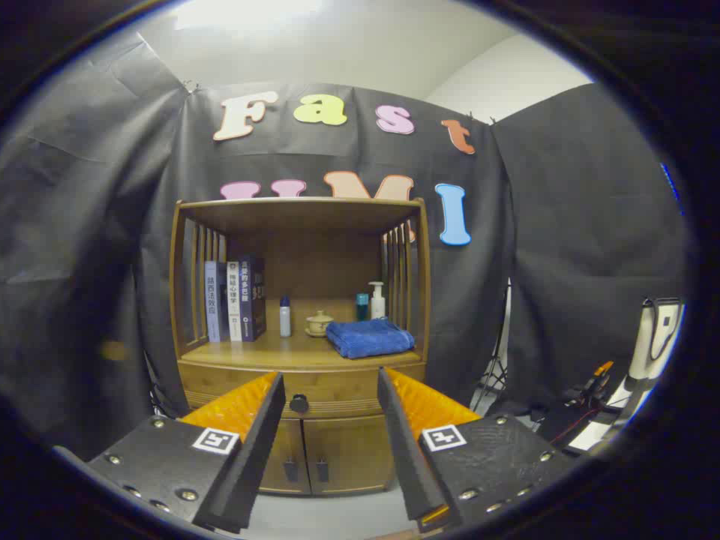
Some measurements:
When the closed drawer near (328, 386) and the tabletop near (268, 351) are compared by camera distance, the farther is the tabletop.
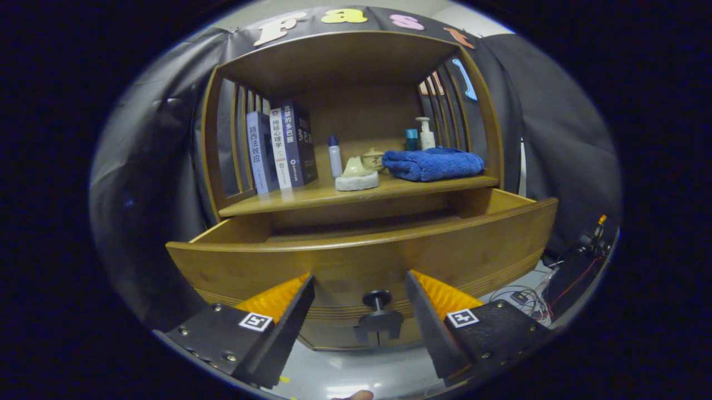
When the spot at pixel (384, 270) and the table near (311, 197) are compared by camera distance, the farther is the table near (311, 197).
